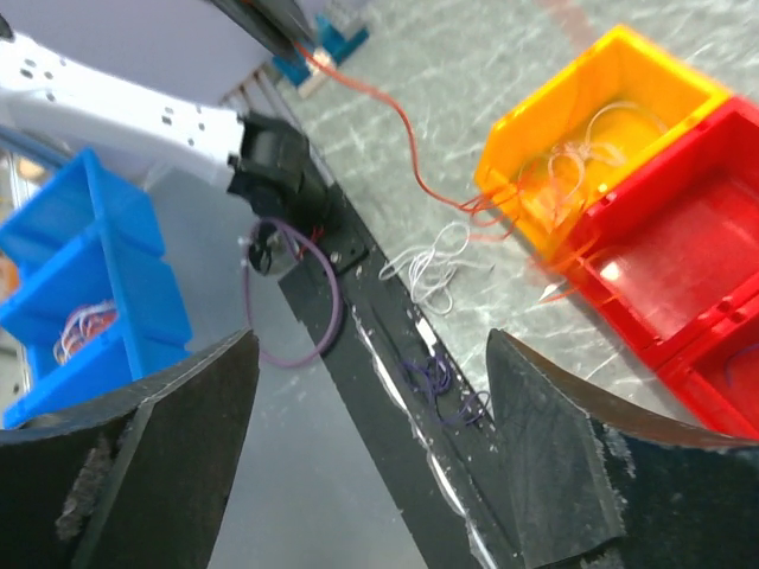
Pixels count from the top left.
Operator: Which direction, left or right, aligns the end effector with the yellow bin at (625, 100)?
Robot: right
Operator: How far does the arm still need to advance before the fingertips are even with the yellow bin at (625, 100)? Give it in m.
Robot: 0.356 meters
